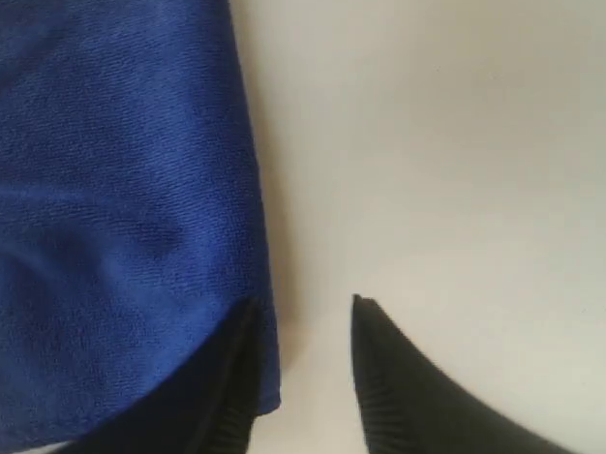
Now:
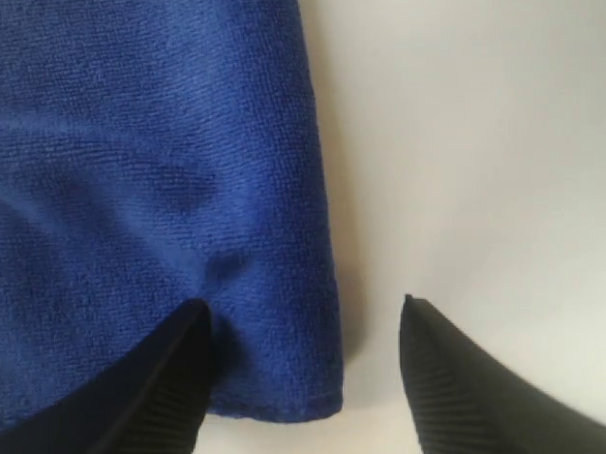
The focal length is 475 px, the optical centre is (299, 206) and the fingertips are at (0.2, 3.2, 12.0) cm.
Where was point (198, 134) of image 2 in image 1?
[168, 197]
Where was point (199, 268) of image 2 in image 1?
[167, 302]
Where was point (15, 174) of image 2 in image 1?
[25, 234]
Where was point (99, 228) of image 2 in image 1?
[90, 274]
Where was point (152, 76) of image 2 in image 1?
[132, 153]
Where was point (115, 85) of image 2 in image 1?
[103, 160]
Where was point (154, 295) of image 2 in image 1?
[132, 326]
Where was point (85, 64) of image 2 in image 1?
[79, 144]
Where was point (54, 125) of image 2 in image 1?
[55, 193]
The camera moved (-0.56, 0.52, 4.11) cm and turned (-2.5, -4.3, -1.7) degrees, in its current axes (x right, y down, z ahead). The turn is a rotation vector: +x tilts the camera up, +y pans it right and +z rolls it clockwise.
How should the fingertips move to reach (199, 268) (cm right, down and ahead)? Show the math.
Match in image 1: (167, 302)
Lens distortion: small
Corrected for the turn = (167, 302) rotated by (2.5, 4.3, 1.7) degrees = (203, 276)
Shift in y = 276 - 268 = 8 px, too small to triangulate
Depth by eye ~ 11.8 cm
Right of the camera = (x - centre x) * depth / focal length = (199 - 299) * 11.8 / 475 = -2.5 cm
Down from the camera = (y - centre y) * depth / focal length = (268 - 206) * 11.8 / 475 = 1.5 cm
Offset = (right, down, depth) - fingertips = (-2.5, 1.5, 11.8) - (0.2, 3.2, 12.0) = (-2.7, -1.7, -0.2) cm
Would closing now pinch that exact spot? maybe
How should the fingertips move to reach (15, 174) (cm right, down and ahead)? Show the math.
Match in image 1: (25, 234)
Lens distortion: small
Corrected for the turn = (25, 234) rotated by (2.5, 4.3, 1.7) degrees = (71, 205)
Shift in x = 71 - 15 = 56 px
Pixels from centre = 71 - 299 = -228 px
Depth = (focal length * move right - pixels from centre * move ahead) / shift = (475 * (-0.56) - (-228) * 4.11) / 56 = (-266 - (-937.08)) / 56 = 671.08 / 56 = 12.0 cm
Right of the camera = (x - centre x) * depth / focal length = (15 - 299) * 12.0 / 475 = -7.2 cm
Down from the camera = (y - centre y) * depth / focal length = (174 - 206) * 12.0 / 475 = -0.8 cm
Offset = (right, down, depth) - fingertips = (-7.2, -0.8, 12.0) - (0.2, 3.2, 12.0) = (-7.4, -4.0, 0.0) cm
Would closing now pinch that exact spot? no
